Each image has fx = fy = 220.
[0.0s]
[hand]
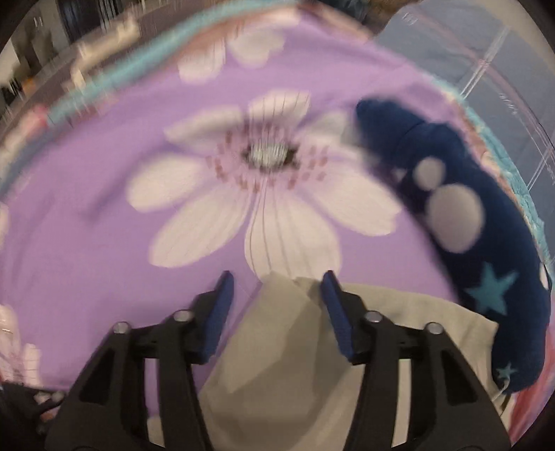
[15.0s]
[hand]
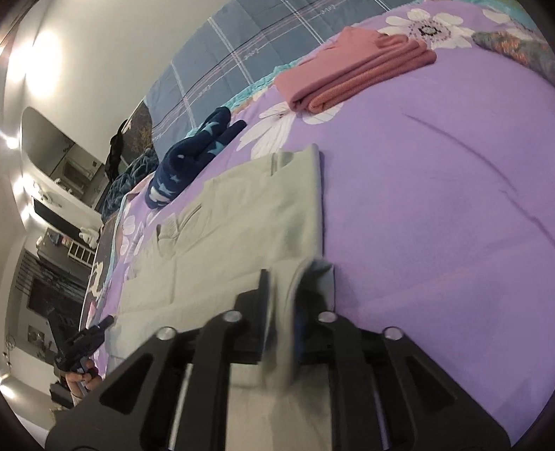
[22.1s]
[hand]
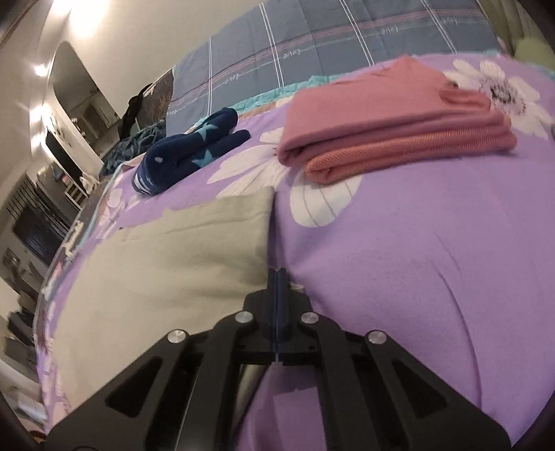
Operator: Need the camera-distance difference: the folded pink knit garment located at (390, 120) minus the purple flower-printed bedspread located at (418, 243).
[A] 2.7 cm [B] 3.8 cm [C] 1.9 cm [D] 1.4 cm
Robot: [B]
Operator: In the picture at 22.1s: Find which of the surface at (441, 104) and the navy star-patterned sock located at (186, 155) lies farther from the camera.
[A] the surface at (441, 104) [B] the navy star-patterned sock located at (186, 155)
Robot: [B]
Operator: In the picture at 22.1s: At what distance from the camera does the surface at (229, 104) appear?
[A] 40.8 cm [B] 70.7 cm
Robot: [B]
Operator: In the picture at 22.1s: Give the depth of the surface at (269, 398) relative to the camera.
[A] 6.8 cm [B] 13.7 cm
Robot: [A]
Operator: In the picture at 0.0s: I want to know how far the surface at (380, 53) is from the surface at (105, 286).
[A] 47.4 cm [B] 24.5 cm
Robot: [A]
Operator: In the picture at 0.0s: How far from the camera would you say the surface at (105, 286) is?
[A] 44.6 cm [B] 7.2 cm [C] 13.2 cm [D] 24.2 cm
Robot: [C]
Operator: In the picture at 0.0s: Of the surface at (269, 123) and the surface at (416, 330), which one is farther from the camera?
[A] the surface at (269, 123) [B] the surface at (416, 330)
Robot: [A]
